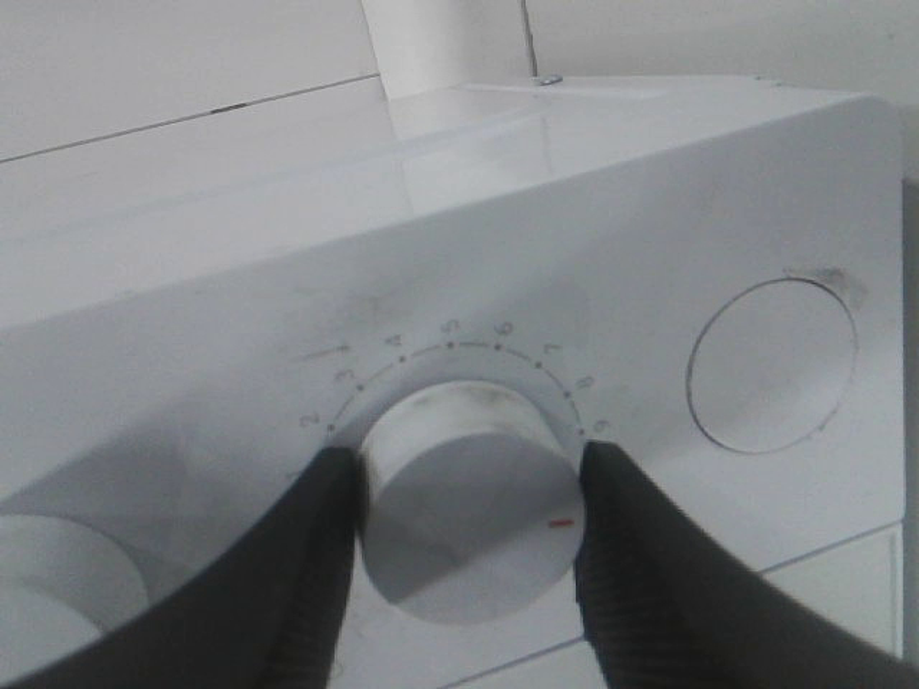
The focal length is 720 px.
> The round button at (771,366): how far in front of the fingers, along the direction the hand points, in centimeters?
About 2.1 centimeters.
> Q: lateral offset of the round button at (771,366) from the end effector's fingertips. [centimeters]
Estimate: 5.9 centimeters to the right.
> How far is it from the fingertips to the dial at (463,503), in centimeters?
The gap is 1.3 centimeters.
